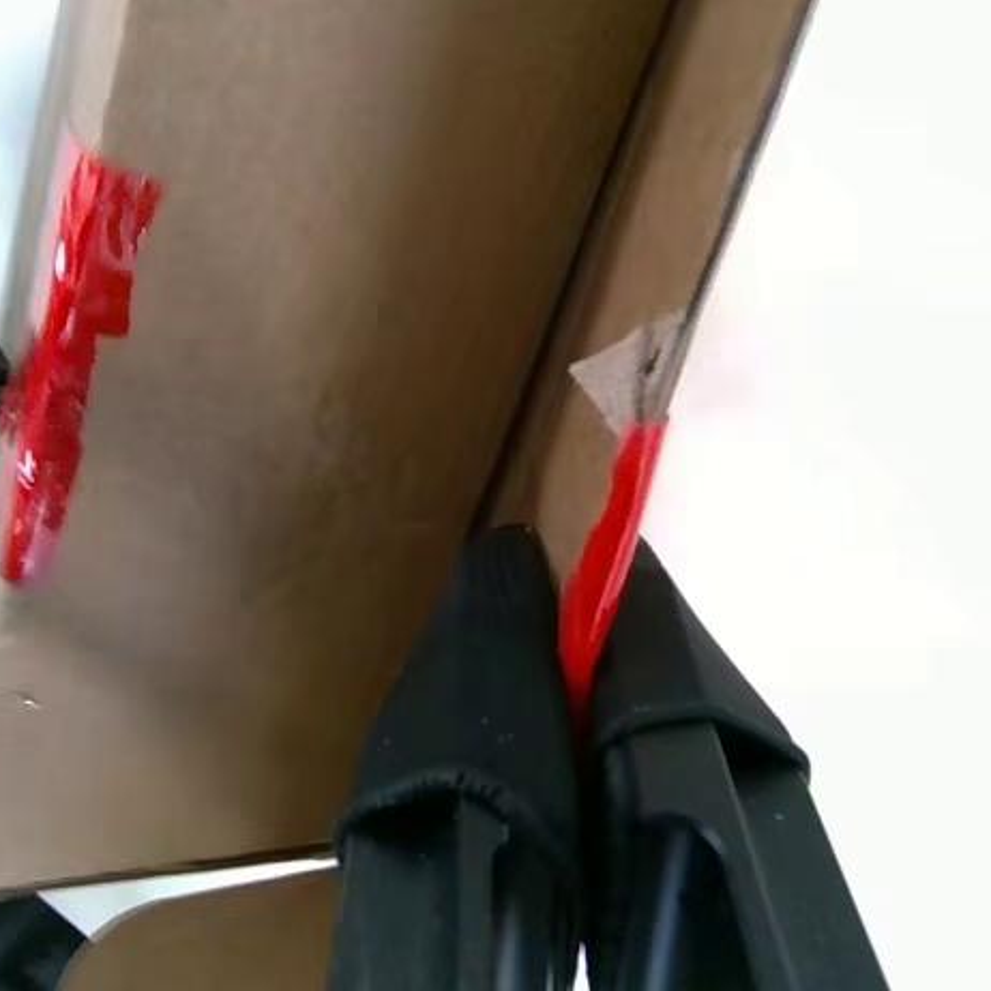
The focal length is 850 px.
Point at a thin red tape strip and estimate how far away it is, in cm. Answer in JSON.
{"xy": [108, 202], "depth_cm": 7.8}
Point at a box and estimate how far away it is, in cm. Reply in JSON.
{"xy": [445, 176], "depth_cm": 9.8}
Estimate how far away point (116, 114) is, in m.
0.074
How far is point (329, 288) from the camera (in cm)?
9.4
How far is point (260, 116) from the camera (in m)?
0.082
